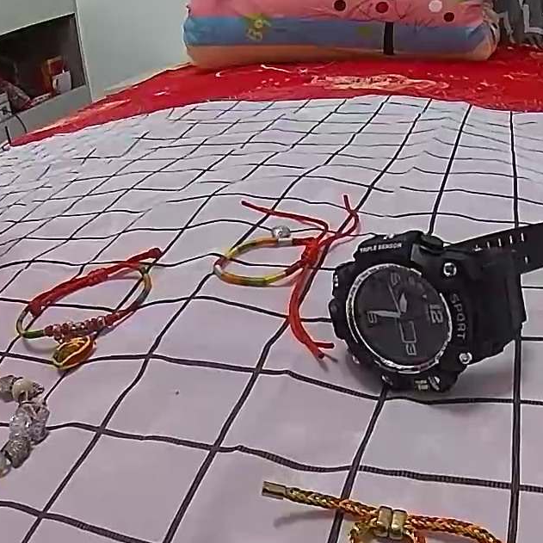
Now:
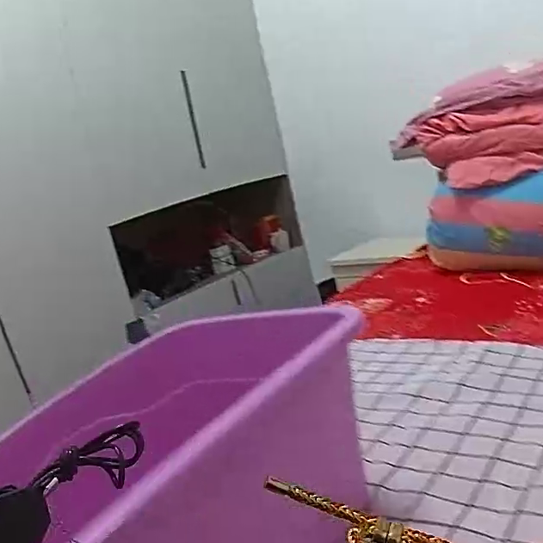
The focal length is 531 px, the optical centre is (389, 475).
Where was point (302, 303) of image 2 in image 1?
hidden
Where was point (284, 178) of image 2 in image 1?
[71, 18]
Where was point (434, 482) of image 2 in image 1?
[44, 225]
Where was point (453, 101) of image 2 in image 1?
out of view
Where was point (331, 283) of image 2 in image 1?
hidden
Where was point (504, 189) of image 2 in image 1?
out of view
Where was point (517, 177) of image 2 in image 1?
out of view
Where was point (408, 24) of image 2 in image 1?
out of view
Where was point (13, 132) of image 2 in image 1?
out of view
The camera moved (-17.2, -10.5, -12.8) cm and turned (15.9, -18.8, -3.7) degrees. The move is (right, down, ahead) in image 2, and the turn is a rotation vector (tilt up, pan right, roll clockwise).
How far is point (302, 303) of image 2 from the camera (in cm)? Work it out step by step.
In image 1: hidden, so can't triangulate
Depth by eye ~ 252.1 cm
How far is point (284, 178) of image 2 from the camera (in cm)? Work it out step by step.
In image 1: (71, 18)
Lens distortion: too large to triangulate
Depth by eye ~ 225.8 cm
